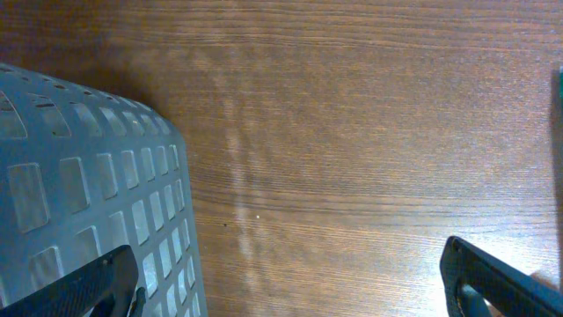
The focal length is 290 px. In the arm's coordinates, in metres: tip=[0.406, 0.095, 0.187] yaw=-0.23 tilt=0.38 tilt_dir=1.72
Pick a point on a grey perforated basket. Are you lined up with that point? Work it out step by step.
Grey perforated basket: pixel (94, 184)
Where the gripper would land: (309, 172)
Offset right in the image ≈ -0.104 m
Offset up in the image ≈ 0.014 m (as if seen from straight overhead; perspective puts the point's pixel below the landing spot)
Image right, in the arm's axes = (cos(yaw), sin(yaw)) = (cos(-0.23), sin(-0.23)) = (0.974, -0.228)
Image up, in the arm's axes = (-sin(yaw), cos(yaw)) = (0.228, 0.974)
Move = offset right * image right + offset up * image up = -0.104 * (0.974, -0.228) + 0.014 * (0.228, 0.974) = (-0.098, 0.037) m
New position = tip + move = (0.406, 0.095) + (-0.098, 0.037) = (0.308, 0.132) m
Length of the move = sqrt((-0.098)^2 + 0.037^2) = 0.105 m
Lined up (within 0.02 m)? 0.105 >= 0.02, so no
